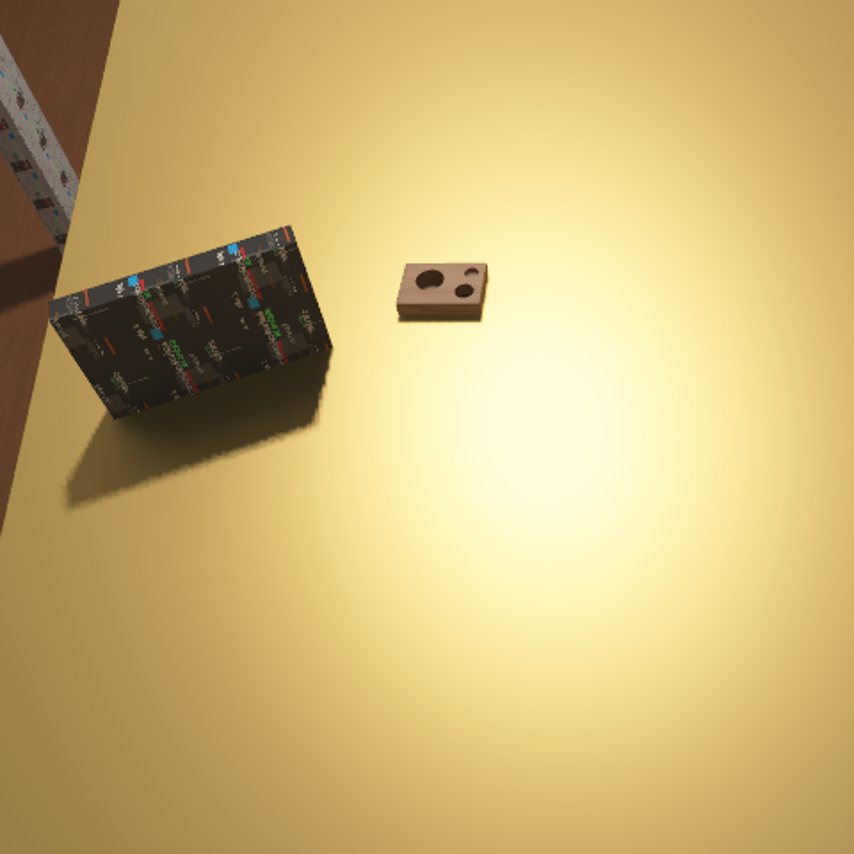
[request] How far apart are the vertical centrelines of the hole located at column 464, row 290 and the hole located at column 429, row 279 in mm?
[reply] 37 mm
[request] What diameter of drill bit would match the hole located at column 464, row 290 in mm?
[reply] 18 mm
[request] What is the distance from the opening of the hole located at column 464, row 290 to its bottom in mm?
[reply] 12 mm
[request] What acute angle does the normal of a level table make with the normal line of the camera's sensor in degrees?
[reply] 40 deg
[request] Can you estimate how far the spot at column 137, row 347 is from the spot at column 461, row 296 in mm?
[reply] 287 mm
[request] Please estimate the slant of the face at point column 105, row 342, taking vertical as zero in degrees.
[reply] 0 deg
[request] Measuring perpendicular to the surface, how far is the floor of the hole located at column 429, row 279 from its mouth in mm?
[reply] 13 mm
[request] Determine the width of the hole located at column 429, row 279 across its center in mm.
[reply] 27 mm
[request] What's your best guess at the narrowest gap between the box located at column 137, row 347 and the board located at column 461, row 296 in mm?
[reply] 65 mm
